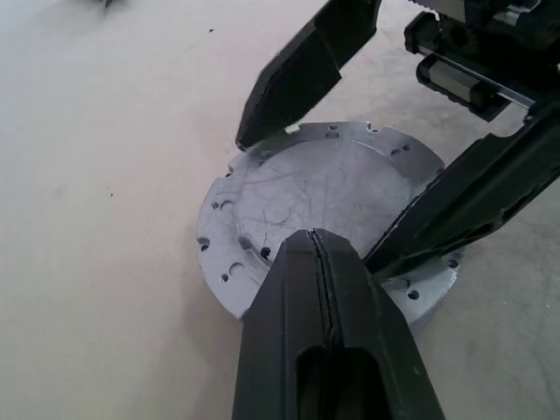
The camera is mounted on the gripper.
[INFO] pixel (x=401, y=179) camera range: 12 cm
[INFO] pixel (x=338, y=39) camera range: 14 cm
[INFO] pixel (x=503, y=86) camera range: 11 cm
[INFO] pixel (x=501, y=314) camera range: 12 cm
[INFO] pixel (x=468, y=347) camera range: 12 cm
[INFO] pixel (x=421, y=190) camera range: 13 cm
